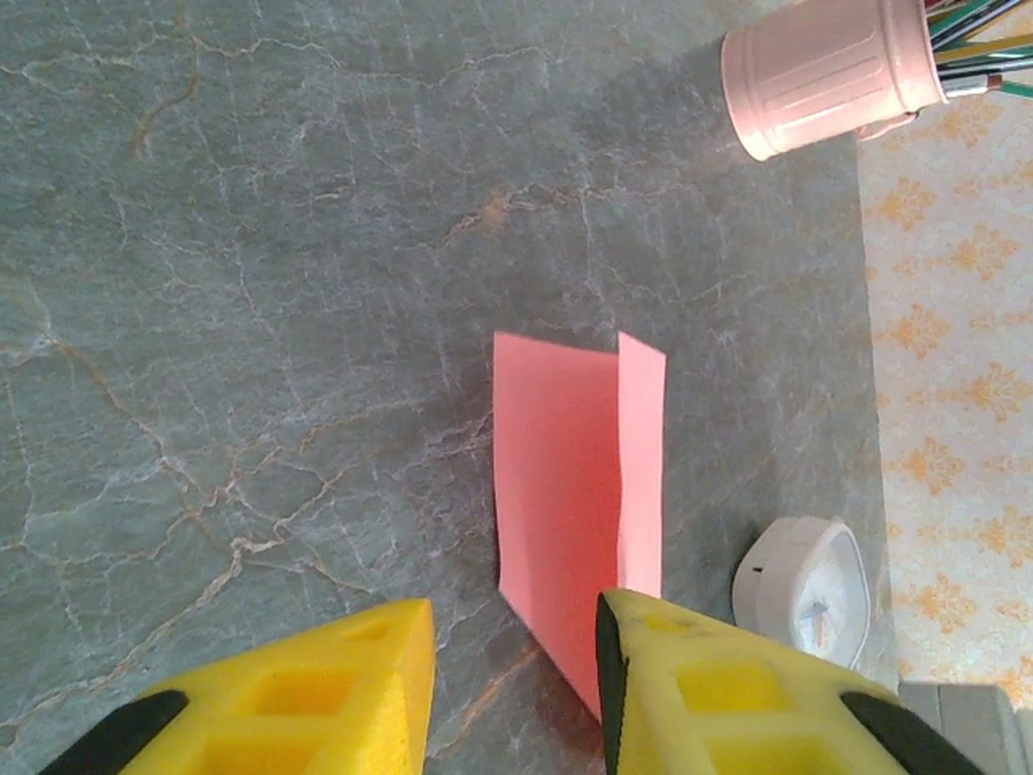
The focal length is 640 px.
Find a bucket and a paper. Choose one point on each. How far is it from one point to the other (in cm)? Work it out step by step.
Bucket: pixel (827, 68), depth ≈ 38.3 cm
Paper: pixel (578, 412), depth ≈ 27.1 cm
Offset across the image ≈ 26.3 cm
Depth offset = 38.3 - 27.1 = 11.2 cm
Total distance = √(offset across the image² + depth offset²) = √(26.3² + 11.2²) = 28.6 cm
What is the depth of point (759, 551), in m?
0.374
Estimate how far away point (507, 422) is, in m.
0.242
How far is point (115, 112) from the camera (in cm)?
15.1
